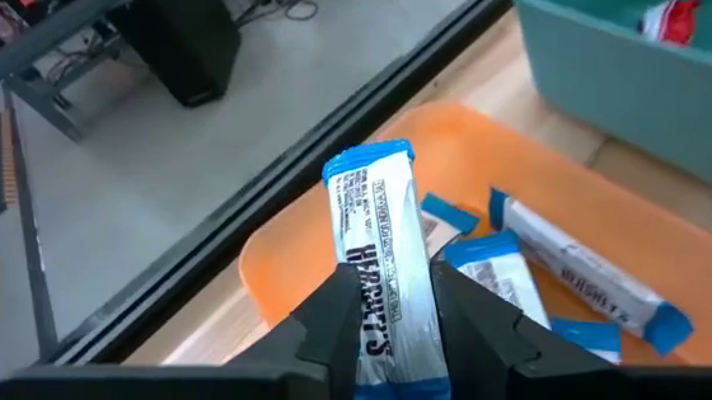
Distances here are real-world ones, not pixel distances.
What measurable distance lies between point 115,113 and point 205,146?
942mm

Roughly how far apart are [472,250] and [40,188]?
2731 millimetres

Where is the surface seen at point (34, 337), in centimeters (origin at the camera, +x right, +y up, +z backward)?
(-124.0, -53.0, -156.1)

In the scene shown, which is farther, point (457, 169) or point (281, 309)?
point (457, 169)

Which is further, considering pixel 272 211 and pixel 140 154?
pixel 140 154

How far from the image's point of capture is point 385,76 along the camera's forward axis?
0.306 metres

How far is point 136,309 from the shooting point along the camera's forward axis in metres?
0.255

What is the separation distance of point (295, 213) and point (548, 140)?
0.159m

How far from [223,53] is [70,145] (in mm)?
1109

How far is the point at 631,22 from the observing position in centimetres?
27.4

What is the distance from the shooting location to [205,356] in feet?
0.774

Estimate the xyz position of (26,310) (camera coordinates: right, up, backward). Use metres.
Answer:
(-1.367, -0.458, -1.677)

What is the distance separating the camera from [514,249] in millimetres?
185

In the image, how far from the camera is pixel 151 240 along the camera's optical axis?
1.677 m

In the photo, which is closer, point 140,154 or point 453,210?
point 453,210

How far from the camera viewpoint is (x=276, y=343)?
6.4 cm

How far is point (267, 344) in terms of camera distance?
0.064 m

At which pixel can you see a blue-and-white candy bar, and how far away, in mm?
(382, 250), 106 mm
